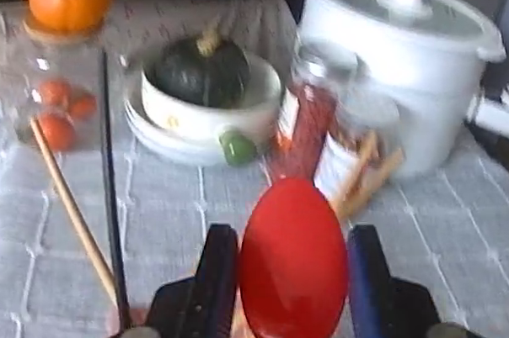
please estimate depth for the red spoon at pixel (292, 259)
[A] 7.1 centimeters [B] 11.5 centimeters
[B] 11.5 centimeters
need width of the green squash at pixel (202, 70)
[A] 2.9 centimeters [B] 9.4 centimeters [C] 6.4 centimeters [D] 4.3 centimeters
[B] 9.4 centimeters
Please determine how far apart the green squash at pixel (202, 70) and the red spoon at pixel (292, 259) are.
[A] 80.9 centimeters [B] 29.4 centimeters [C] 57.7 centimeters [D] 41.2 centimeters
[D] 41.2 centimeters
